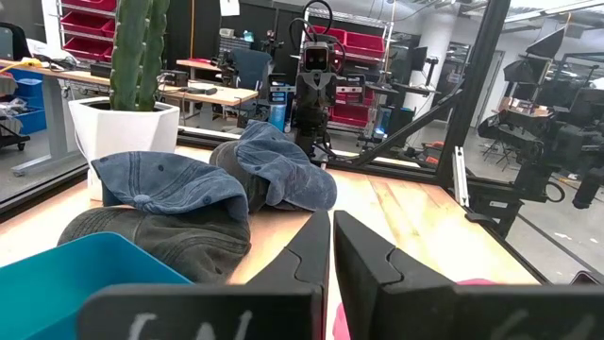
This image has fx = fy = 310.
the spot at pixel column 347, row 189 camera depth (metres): 0.69
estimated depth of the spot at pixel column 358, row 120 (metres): 4.62
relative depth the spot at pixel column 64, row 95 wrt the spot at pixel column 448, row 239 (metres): 2.02
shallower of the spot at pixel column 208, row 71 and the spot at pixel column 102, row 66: spot at pixel column 102, row 66
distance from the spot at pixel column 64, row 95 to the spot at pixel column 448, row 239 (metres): 3.16
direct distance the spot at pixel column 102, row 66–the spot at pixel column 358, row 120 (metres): 3.37
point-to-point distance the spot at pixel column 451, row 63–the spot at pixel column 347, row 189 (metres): 4.52
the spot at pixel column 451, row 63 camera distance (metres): 4.38
